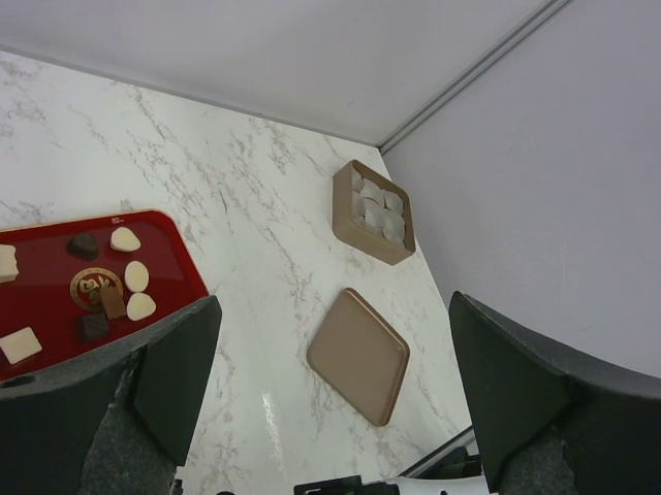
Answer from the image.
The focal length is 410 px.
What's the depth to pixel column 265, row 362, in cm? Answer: 57.8
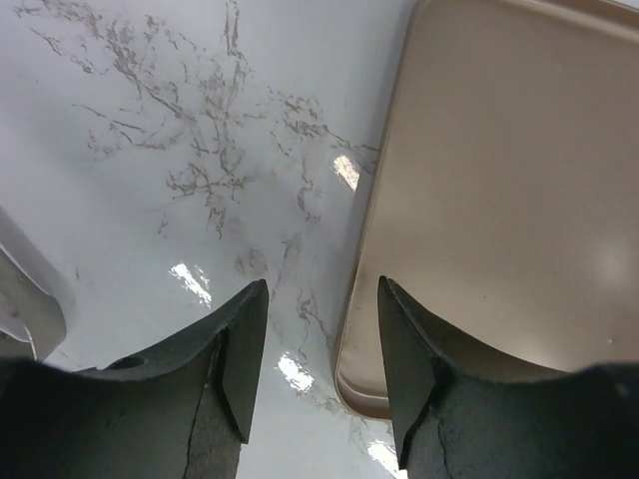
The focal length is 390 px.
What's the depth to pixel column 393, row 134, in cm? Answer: 15.8
